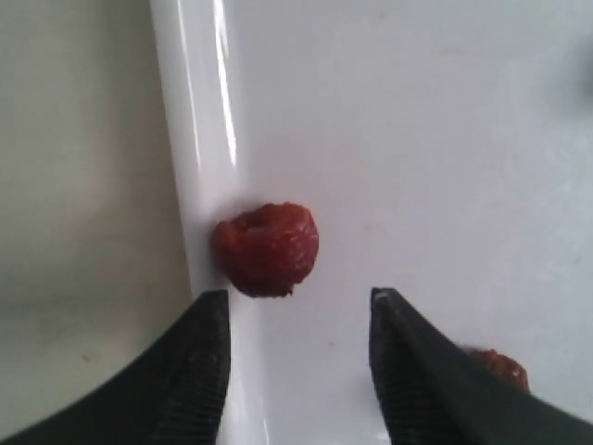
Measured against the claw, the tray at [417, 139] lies right.
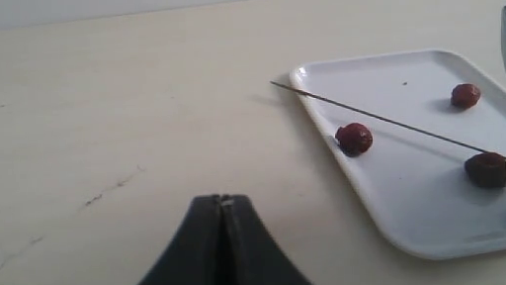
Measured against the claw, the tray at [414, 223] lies right.
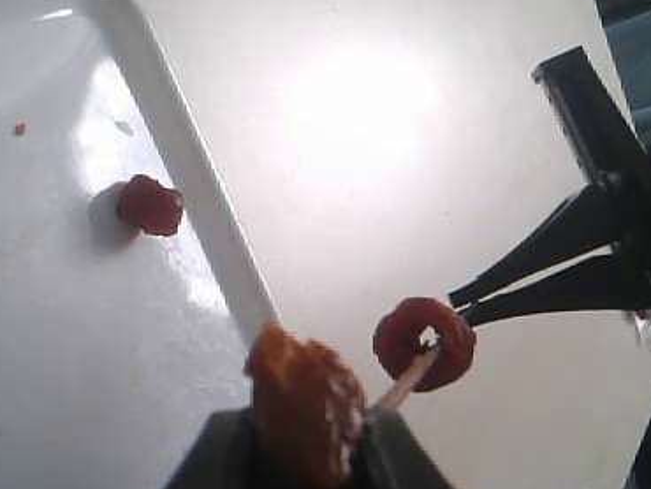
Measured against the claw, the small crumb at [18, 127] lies left.
